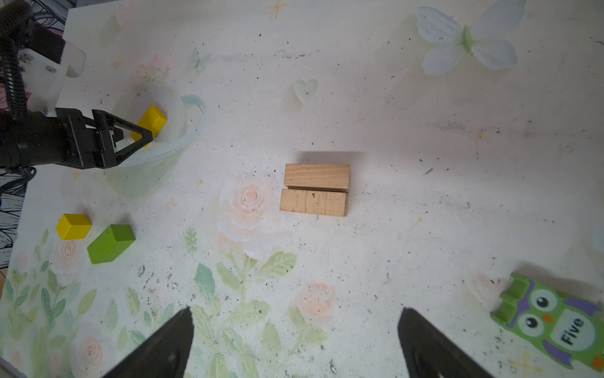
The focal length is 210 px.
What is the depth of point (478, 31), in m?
0.233
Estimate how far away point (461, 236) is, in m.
0.219
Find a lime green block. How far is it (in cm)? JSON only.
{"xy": [116, 238], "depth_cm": 32.4}
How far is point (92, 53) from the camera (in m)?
0.431
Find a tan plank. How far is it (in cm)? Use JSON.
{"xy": [317, 202], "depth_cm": 23.6}
